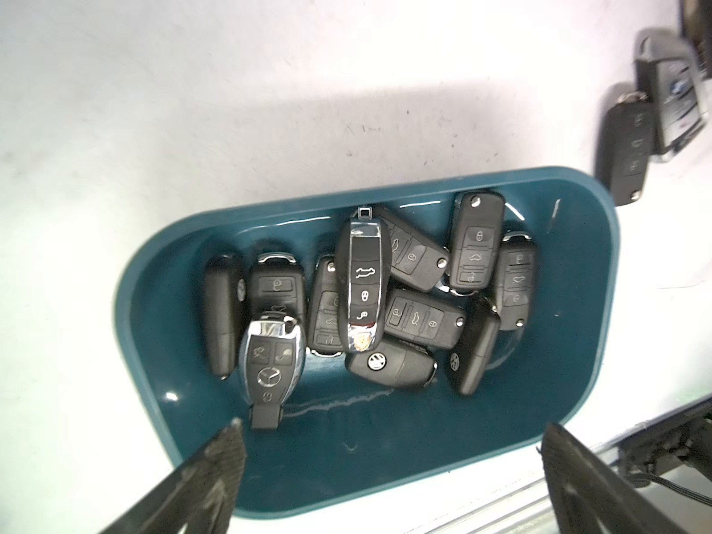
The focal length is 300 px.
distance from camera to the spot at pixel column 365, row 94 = 6.6 in
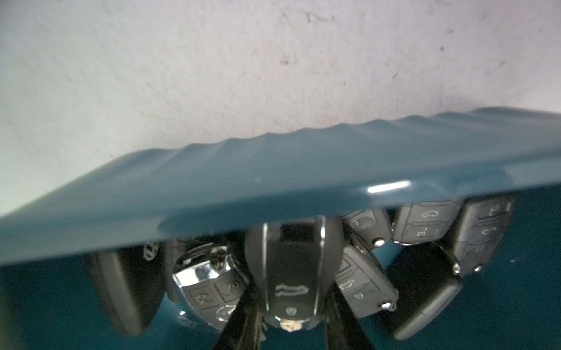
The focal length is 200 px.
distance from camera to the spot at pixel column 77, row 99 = 2.9 in
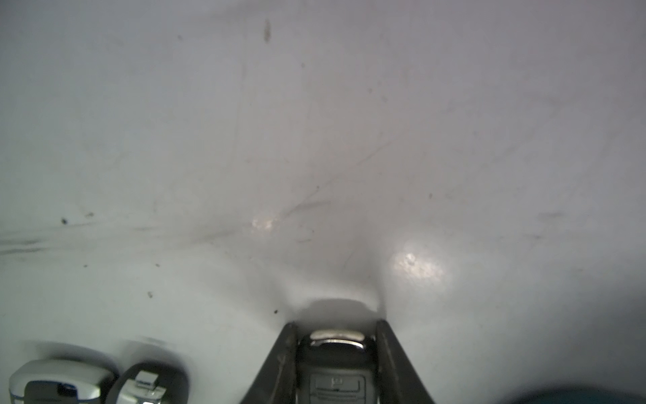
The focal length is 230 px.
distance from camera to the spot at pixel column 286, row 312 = 3.5 in
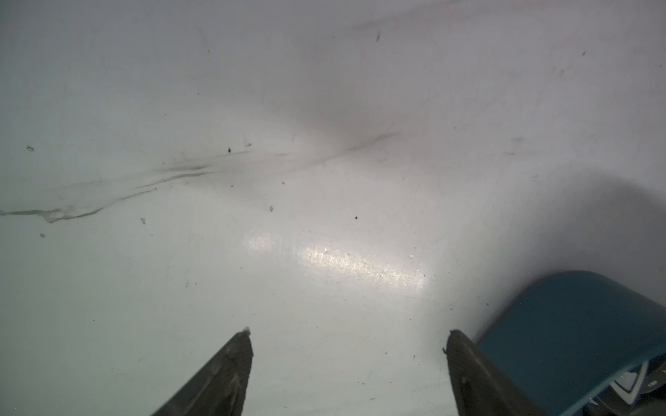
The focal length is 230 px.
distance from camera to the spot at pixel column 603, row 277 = 6.0 in
